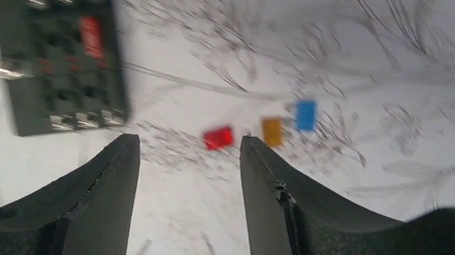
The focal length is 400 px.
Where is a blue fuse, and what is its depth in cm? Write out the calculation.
Location: (307, 107)
Opposite edges: (306, 100), (306, 130)
Size in pixels = 130 − 100 = 30 px
Actual size ≈ 1.9 cm
Depth = focal length × actual size / size in pixels = 400 × 1.9 / 30 = 25.3 cm
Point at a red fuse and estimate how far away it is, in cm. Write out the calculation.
Location: (217, 139)
Opposite edges: (204, 143), (233, 134)
Size in pixels = √((233 − 204)² + (143 − 134)²) = 30 px
Actual size ≈ 1.9 cm
Depth = focal length × actual size / size in pixels = 400 × 1.9 / 30 = 25.3 cm
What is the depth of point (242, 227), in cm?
26.6
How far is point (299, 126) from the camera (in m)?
0.25
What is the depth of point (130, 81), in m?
0.24
